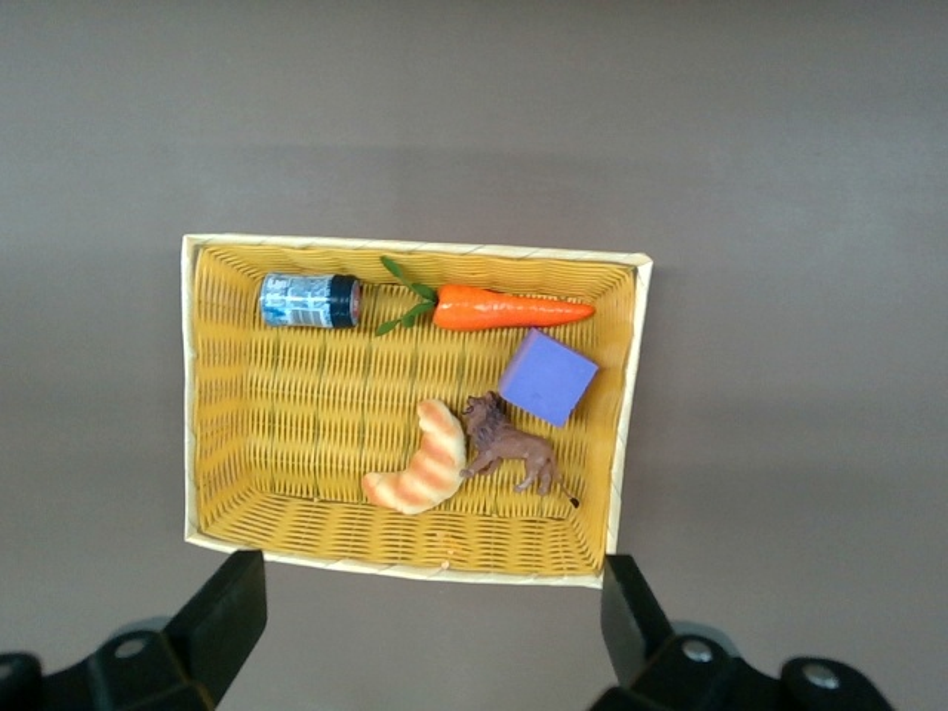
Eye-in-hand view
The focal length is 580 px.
(1) For alignment with the yellow basket near (294, 411), would you move the gripper left or right? Answer in a sentence.
Solution: Relative to the gripper, the yellow basket near (294, 411) is on the left.
